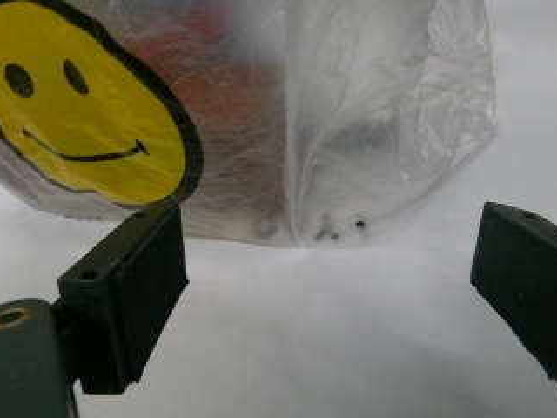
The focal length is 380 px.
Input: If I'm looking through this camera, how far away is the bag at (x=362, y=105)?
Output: 11.3 centimetres
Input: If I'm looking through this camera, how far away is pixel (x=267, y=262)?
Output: 16.3 centimetres
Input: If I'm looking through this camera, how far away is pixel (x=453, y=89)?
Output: 17.8 centimetres
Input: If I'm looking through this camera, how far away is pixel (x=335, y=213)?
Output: 15.0 centimetres
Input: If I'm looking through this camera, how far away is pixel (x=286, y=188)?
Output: 13.7 centimetres
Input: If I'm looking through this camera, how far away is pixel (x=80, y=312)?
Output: 6.5 centimetres
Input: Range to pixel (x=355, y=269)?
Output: 14.6 centimetres
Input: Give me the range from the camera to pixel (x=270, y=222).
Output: 15.7 centimetres
